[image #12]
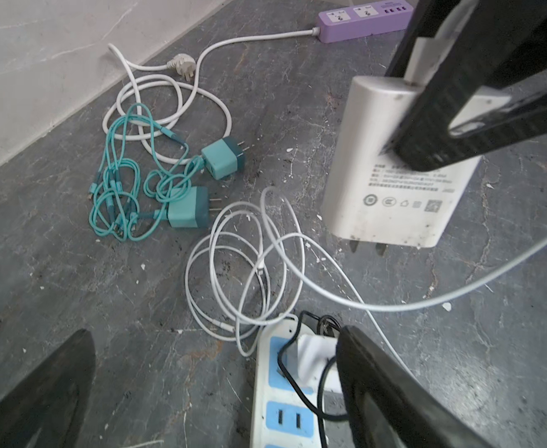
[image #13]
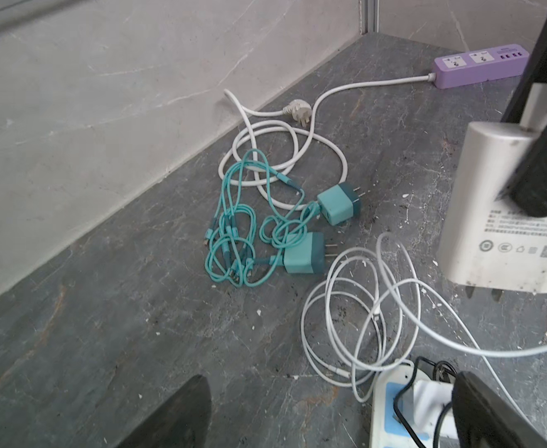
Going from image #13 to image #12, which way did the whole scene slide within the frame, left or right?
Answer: left
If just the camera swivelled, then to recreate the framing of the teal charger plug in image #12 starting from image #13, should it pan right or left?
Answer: right
